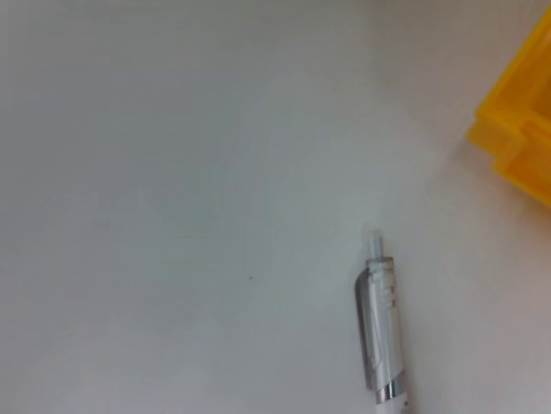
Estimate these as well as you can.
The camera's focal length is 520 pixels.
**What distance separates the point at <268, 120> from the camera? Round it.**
23 cm

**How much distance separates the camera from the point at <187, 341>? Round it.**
21 cm

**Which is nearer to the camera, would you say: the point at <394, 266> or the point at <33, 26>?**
the point at <394, 266>

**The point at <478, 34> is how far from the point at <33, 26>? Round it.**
20 cm

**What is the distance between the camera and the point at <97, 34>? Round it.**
25 cm

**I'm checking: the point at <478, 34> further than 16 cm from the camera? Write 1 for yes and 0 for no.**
1

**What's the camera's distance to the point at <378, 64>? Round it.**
23 cm

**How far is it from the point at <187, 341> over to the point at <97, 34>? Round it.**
15 cm

